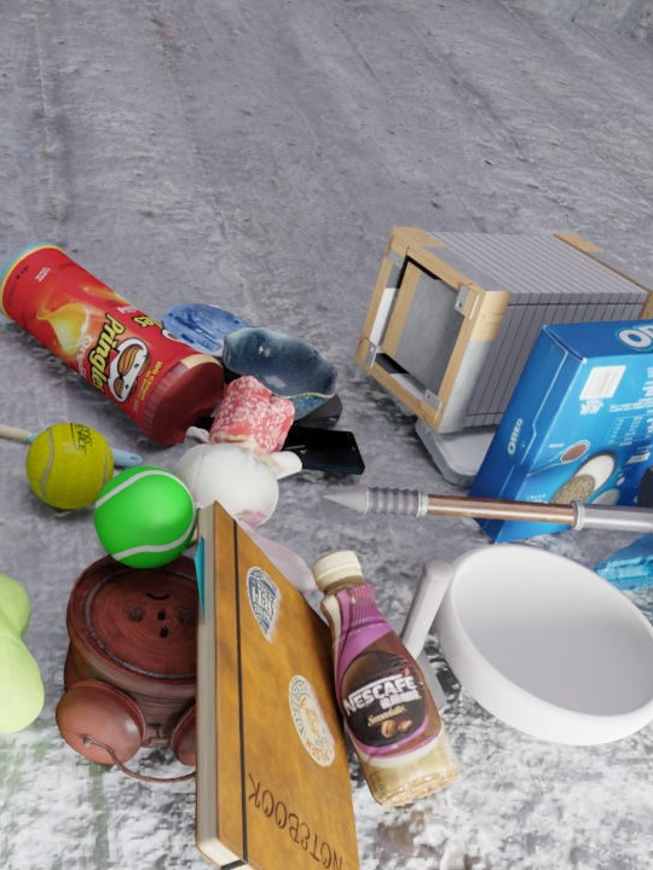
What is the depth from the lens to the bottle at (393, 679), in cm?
73.1
